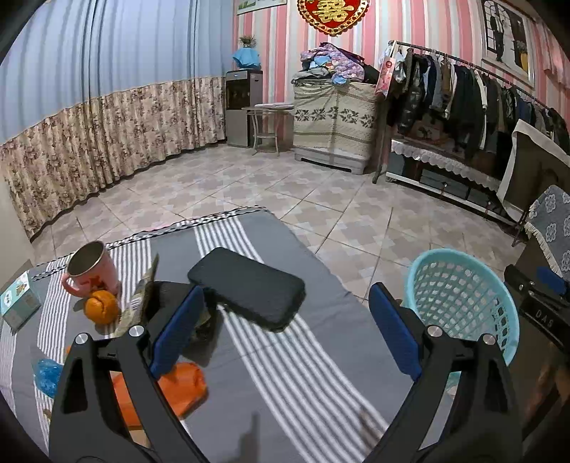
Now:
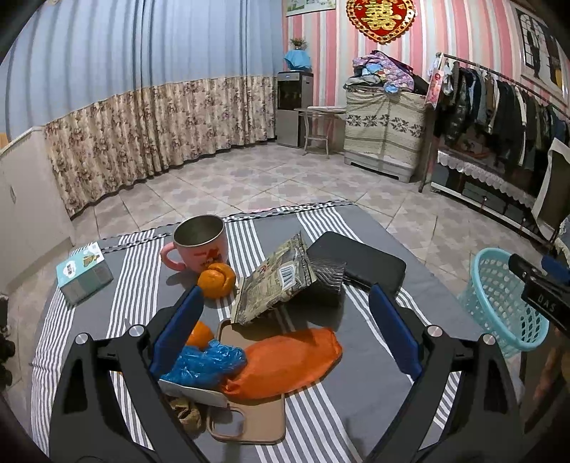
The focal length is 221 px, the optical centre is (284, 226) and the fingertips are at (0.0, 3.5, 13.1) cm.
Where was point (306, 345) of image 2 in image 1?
[166, 380]
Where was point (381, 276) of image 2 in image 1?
[266, 302]
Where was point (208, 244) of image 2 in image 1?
[86, 273]
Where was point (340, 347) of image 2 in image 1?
[205, 385]
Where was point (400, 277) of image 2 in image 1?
[293, 302]
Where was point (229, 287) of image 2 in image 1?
[111, 314]
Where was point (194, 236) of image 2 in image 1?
[82, 265]
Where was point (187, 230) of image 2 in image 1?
[78, 260]
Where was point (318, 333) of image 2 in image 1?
[182, 368]
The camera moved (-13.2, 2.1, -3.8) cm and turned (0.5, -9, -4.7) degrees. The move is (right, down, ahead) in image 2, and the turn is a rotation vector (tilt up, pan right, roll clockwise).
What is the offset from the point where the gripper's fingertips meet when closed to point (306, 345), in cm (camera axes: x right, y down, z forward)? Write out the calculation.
In image 1: (166, 380)
Lens distortion: too large to triangulate
Estimated depth ~ 21.4 cm
Right of the camera ~ 2.4 cm
Down from the camera ~ 13.0 cm
From the fingertips = (right, down, depth) - fingertips = (2.4, 13.0, 21.4) - (0.0, 3.5, 13.1) = (2.4, 9.5, 8.3) cm
If I closed now, would that point be between the fingertips? no
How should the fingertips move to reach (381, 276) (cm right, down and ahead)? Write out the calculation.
In image 1: (266, 302)
Lens distortion: too large to triangulate
Estimated depth ~ 29.7 cm
Right of the camera ~ 14.3 cm
Down from the camera ~ 7.3 cm
From the fingertips = (right, down, depth) - fingertips = (14.3, 7.3, 29.7) - (0.0, 3.5, 13.1) = (14.3, 3.8, 16.6) cm
If I closed now, would that point be between the fingertips? no
